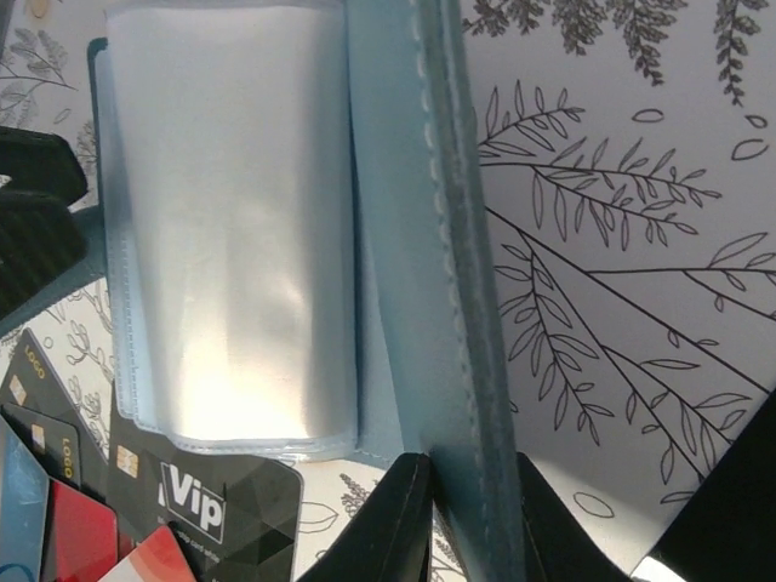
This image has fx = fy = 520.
> To push the thin card near x=47, y=435 off the farther of the photo's left and right edges, which side of it do I poke, right or left?
Left.
> In a top-to-bottom list of what's in the photo, would the thin card near x=47, y=435 be placed ahead of the red card near x=80, y=558?
Yes.
